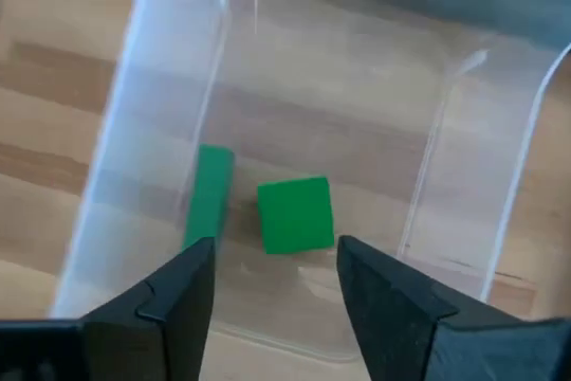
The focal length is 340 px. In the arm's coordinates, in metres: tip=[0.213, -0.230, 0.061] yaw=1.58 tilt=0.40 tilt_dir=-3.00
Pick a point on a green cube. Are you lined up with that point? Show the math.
Green cube: pixel (296, 215)
Where the gripper would land: (278, 238)
Gap right in the picture ~ 0.007 m
Gap up in the picture ~ 0.010 m
Picture right, in the arm's axes = (cos(yaw), sin(yaw)) = (cos(1.58), sin(1.58)) = (-0.009, 1.000)
Picture up, in the arm's axes = (-sin(yaw), cos(yaw)) = (-1.000, -0.009)
Move = gap right * picture right + gap up * picture up = 0.007 * (-0.009, 1.000) + 0.010 * (-1.000, -0.009) = (-0.010, 0.007) m
Target = tip + move = (0.213, -0.230) + (-0.010, 0.007) = (0.203, -0.223) m
Distance to move = sqrt((-0.010)**2 + 0.007**2) = 0.012 m
Lined up (within 0.02 m)? 0.012 < 0.02, so yes
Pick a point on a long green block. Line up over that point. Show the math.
Long green block: pixel (209, 201)
Where the gripper would land: (278, 238)
Gap right in the picture ~ -0.031 m
Gap up in the picture ~ 0.016 m
Picture right, in the arm's axes = (cos(yaw), sin(yaw)) = (cos(1.58), sin(1.58)) = (-0.009, 1.000)
Picture up, in the arm's axes = (-sin(yaw), cos(yaw)) = (-1.000, -0.009)
Move = gap right * picture right + gap up * picture up = -0.031 * (-0.009, 1.000) + 0.016 * (-1.000, -0.009) = (-0.016, -0.031) m
Target = tip + move = (0.213, -0.230) + (-0.016, -0.031) = (0.197, -0.261) m
Distance to move = sqrt((-0.016)**2 + (-0.031)**2) = 0.035 m
Already lined up (within 0.02 m)? 0.035 >= 0.02, so no
